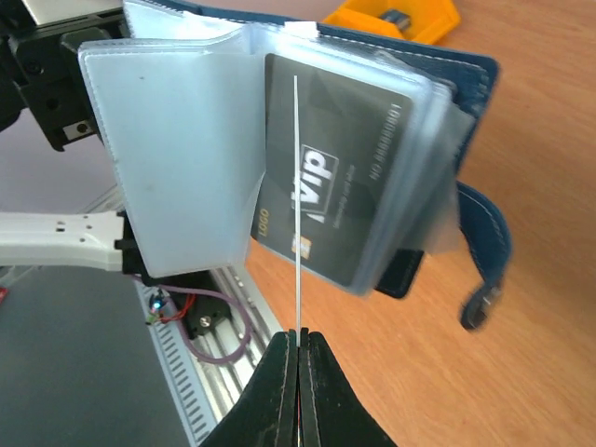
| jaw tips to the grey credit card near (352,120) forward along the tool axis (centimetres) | 5.1 |
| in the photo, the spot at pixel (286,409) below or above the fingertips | below |
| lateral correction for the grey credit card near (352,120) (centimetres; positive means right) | +1.7 |
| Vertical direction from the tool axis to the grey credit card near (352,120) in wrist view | up |
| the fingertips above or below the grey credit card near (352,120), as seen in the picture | below |
